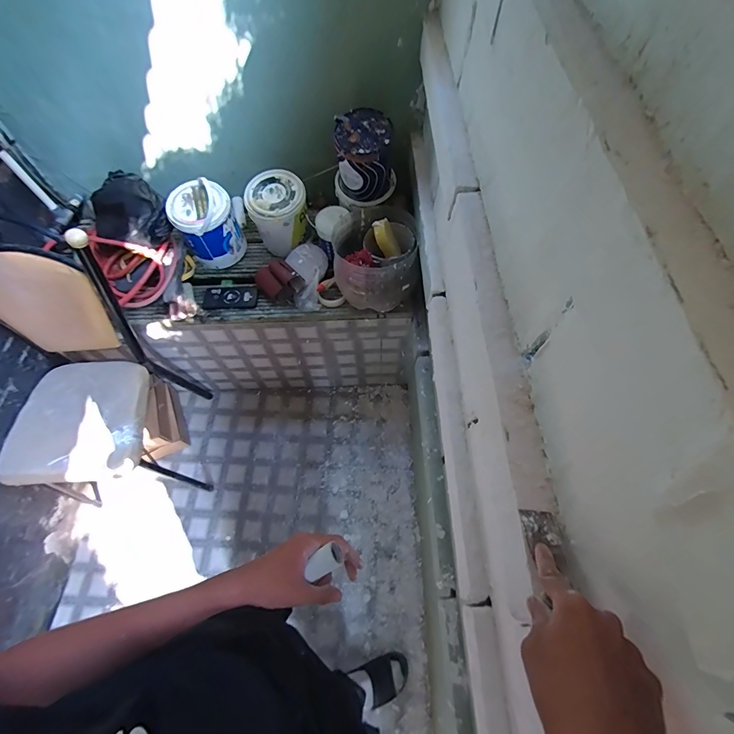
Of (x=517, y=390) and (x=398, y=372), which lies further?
(x=398, y=372)

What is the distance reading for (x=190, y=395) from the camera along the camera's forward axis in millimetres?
1635

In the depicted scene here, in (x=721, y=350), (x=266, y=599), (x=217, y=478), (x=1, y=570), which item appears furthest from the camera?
(x=217, y=478)

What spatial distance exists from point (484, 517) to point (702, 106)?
597 millimetres

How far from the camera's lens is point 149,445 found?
137.0 cm

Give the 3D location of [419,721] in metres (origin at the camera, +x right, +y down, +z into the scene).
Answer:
(0.160, 1.088, 1.188)

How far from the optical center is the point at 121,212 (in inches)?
44.99

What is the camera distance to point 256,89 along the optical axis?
104.2 centimetres

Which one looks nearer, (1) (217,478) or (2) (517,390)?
(2) (517,390)

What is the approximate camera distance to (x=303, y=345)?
133.5 cm

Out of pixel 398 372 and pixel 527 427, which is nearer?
pixel 527 427

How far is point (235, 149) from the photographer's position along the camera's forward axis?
1.191 meters

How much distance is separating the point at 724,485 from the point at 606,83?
11.71 inches

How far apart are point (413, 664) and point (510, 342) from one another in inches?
48.50

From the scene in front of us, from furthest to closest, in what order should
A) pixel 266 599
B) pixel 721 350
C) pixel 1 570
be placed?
pixel 1 570
pixel 266 599
pixel 721 350

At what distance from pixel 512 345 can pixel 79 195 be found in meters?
1.412

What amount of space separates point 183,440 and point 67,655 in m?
1.243

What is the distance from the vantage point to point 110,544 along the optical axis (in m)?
1.369

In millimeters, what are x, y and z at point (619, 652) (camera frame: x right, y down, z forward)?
(172, 195, 264)

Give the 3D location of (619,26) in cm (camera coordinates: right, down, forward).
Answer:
(19.5, -26.2, 29.8)

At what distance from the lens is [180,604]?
42.1 cm

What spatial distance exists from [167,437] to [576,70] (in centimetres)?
154.3

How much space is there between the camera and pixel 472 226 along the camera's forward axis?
0.617 m
